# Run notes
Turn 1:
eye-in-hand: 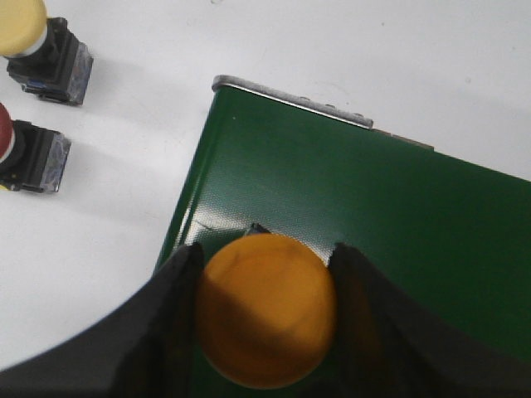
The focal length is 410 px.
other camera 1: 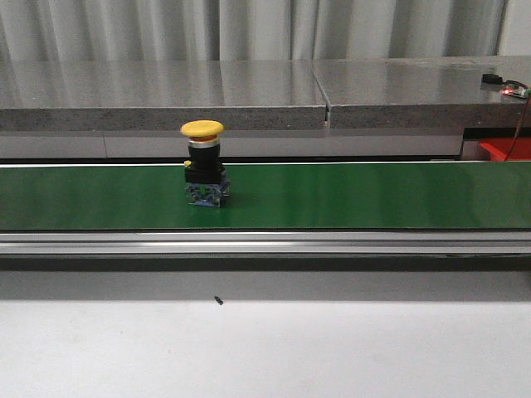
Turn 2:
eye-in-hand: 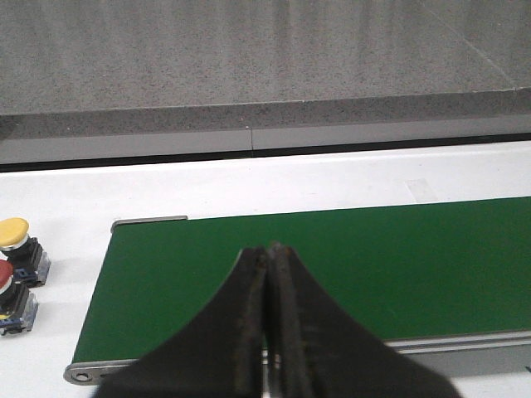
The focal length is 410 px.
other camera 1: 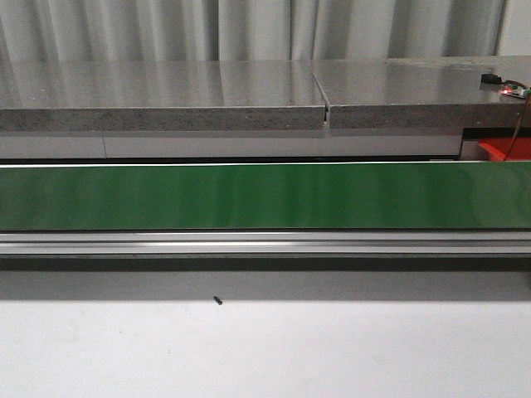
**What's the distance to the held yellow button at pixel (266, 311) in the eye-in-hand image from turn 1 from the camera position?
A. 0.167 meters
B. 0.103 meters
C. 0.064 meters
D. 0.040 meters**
B

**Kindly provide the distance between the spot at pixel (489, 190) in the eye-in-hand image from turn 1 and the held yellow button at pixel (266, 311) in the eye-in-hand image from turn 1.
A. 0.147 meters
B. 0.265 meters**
A

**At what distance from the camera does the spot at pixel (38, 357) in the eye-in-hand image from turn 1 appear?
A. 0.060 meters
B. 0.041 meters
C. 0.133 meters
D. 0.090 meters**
A

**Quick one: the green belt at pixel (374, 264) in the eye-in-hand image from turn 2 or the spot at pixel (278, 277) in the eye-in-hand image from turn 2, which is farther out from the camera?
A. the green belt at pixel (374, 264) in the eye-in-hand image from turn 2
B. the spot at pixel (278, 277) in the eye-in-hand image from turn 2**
A

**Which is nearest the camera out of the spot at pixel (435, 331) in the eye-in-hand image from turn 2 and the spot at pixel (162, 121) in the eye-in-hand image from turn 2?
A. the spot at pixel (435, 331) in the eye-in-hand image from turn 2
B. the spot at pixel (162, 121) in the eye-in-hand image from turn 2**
A

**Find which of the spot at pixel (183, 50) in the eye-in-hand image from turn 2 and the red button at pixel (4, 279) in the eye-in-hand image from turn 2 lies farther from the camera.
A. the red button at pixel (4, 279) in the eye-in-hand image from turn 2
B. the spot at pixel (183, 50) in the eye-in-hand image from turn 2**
B

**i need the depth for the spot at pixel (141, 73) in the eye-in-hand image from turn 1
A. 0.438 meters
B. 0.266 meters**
B

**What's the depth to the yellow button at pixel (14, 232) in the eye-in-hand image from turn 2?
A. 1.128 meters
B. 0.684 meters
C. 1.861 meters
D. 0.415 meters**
D

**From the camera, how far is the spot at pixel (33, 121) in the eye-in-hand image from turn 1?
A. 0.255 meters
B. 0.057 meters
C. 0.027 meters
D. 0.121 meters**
A

